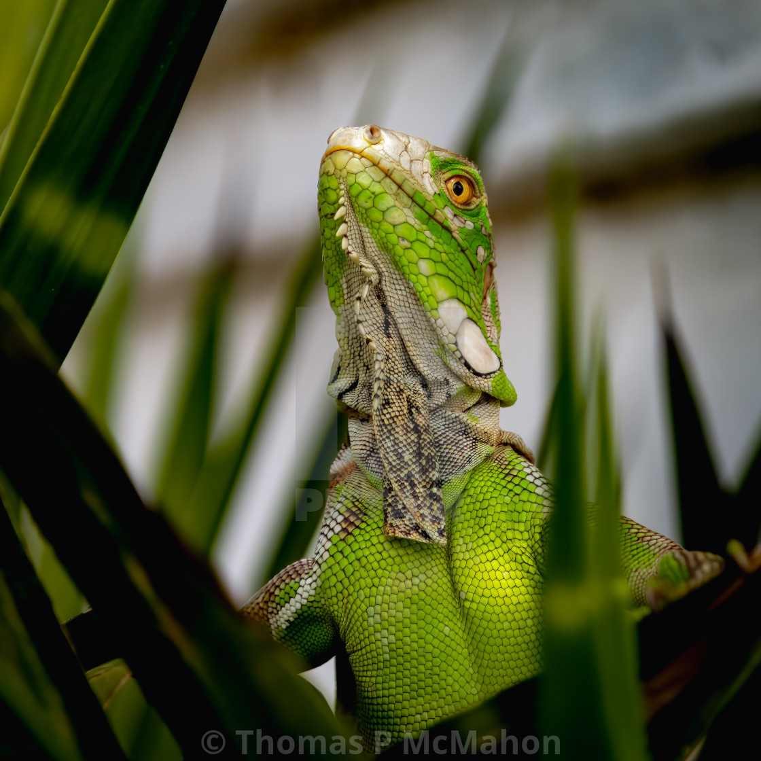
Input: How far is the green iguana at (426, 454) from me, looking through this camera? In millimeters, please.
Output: 205 mm
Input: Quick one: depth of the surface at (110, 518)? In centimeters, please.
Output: 12.8 cm
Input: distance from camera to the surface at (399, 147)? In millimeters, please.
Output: 208 mm
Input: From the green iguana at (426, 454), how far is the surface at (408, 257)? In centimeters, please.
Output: 3.9 cm
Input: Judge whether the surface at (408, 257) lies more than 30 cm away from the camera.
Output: no
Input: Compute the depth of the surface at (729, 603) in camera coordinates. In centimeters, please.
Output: 12.9 cm
